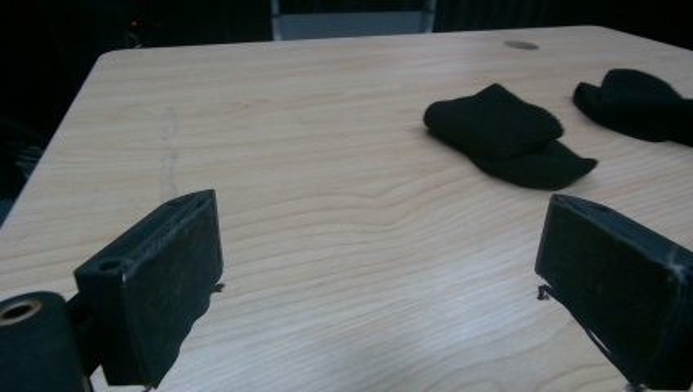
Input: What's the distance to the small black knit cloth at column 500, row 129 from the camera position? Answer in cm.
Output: 24.5 centimetres, roughly.
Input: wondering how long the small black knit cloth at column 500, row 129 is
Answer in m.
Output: 0.108 metres, roughly.
